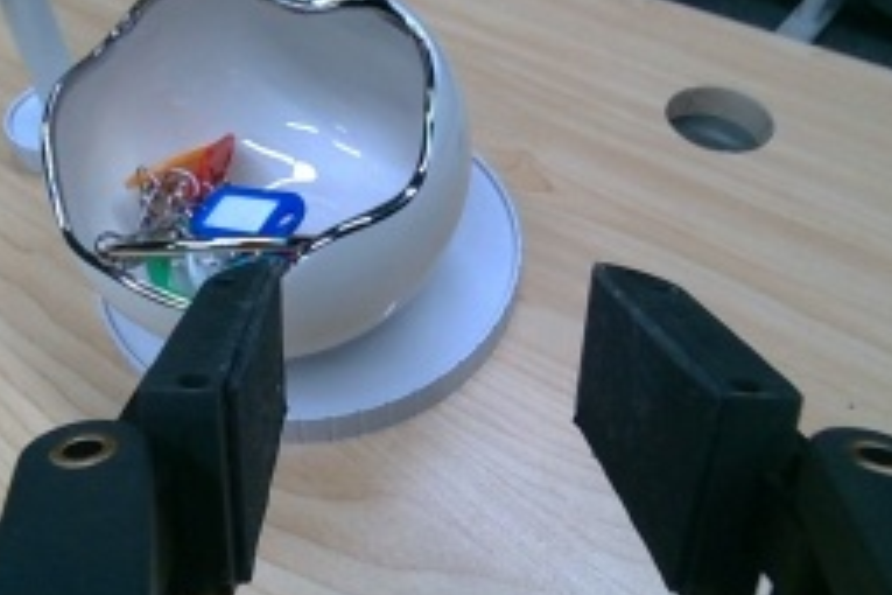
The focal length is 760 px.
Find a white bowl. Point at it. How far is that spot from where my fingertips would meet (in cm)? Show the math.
Where the fingertips would meet: at (433, 341), depth ≈ 11.2 cm
White bowl: at (264, 50), depth ≈ 27.8 cm
Ahead = object depth - fingertip depth = 27.8 - 11.2 = 16.6 cm
Right of the fingertips ≈ -4.9 cm
Down from the fingertips ≈ -9.7 cm
Total distance = sqrt(ahead^2 + right^2 + down^2) = sqrt(16.6^2 + (-4.9)^2 + (-9.7)^2) = 19.8 cm
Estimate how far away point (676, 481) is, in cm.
8.1
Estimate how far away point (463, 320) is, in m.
0.275
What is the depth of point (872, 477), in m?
0.065
